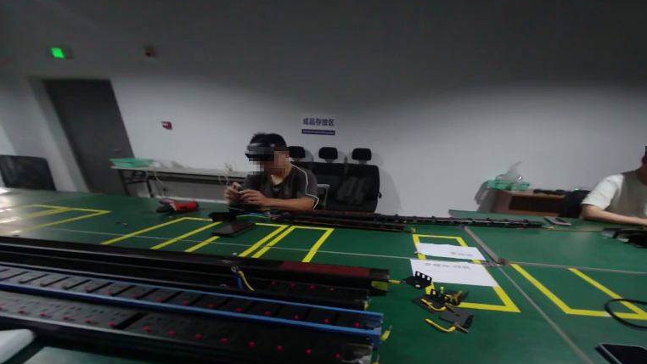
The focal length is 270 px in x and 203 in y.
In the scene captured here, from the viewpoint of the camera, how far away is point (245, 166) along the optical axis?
3577mm

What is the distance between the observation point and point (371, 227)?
1.041 meters

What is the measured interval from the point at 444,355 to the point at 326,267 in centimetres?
33.0

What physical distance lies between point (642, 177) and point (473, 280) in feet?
5.479

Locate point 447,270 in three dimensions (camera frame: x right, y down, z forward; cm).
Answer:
(34.1, 31.6, 64.4)

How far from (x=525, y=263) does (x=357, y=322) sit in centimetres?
67.0

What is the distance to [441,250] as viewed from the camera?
0.808m

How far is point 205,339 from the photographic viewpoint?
0.358 metres

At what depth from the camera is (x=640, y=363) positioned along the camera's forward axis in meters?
0.283

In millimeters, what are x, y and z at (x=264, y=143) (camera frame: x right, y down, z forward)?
(-289, -247, 1528)

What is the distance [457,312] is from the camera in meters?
0.441

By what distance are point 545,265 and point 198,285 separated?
97.1 centimetres

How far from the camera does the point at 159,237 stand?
96.1cm

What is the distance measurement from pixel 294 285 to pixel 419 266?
1.235 feet

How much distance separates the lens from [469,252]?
0.777 m

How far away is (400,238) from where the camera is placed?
92.6 cm

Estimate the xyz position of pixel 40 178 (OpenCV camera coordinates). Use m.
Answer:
(-1.824, 0.011, 2.053)
